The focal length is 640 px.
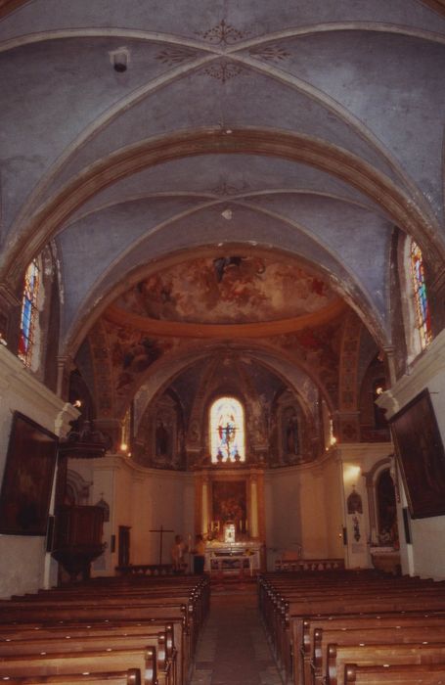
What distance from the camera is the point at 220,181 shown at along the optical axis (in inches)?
535

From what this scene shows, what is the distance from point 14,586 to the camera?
10.9 metres

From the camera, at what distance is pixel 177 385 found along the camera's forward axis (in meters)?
27.1

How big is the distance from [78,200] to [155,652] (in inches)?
343

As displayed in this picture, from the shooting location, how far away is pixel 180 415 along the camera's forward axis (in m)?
27.5

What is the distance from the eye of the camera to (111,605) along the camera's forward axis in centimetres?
774

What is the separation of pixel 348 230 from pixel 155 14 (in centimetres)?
713

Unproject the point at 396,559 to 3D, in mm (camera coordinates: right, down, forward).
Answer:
(5037, 6269, 18406)

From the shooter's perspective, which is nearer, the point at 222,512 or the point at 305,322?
the point at 305,322

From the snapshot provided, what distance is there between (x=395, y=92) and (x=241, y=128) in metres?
2.76

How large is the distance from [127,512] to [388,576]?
1192cm

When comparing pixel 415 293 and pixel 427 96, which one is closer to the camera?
pixel 427 96

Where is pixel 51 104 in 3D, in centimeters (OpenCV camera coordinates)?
(-265, -369, 985)

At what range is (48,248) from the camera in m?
13.9

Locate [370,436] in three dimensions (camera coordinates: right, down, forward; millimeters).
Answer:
(4803, 3069, 20688)

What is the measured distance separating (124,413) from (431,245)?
13325 millimetres

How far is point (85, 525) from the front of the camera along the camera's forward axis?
560 inches

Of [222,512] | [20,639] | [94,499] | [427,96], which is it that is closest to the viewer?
[20,639]

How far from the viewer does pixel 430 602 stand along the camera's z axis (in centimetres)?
705

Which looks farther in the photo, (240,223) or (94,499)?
(94,499)

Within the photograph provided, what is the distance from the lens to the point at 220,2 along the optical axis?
8.62m

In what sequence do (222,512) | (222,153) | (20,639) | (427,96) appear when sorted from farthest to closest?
(222,512) → (222,153) → (427,96) → (20,639)

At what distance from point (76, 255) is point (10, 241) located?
13.6 ft
